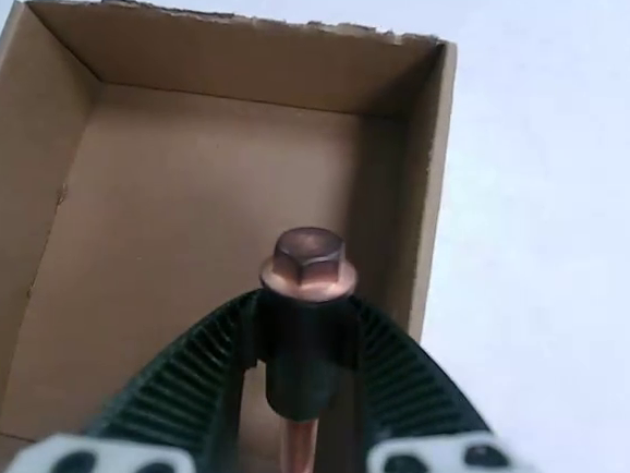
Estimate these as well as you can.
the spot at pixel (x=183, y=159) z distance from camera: 21 cm
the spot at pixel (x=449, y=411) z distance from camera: 9 cm
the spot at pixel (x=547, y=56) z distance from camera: 21 cm
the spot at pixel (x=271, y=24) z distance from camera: 17 cm
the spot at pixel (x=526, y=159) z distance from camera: 20 cm
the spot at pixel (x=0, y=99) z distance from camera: 17 cm
